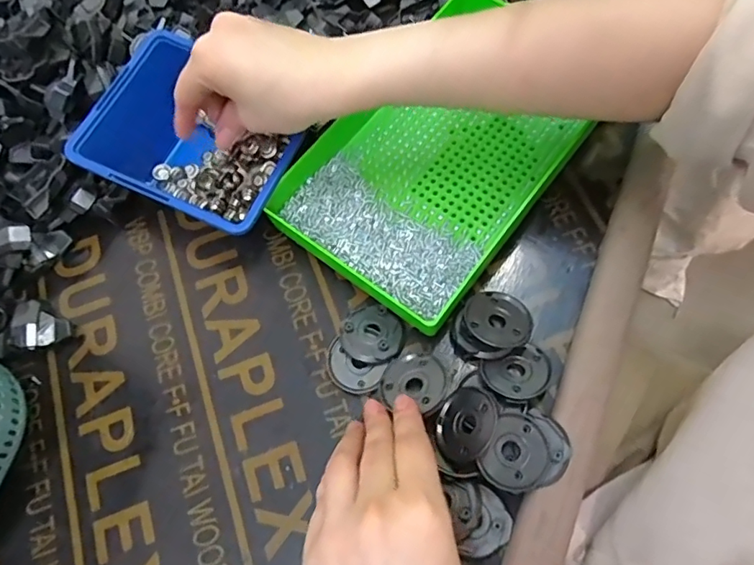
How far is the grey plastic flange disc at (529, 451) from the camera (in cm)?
30.1
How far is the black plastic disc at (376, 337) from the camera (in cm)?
33.9
